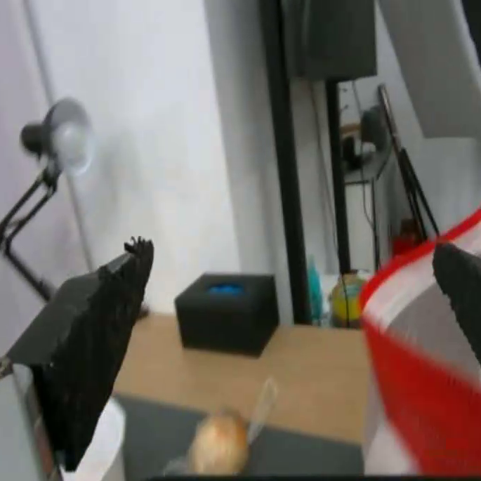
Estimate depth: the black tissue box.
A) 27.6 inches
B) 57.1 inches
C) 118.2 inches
A) 27.6 inches
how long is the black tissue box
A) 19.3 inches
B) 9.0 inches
B) 9.0 inches
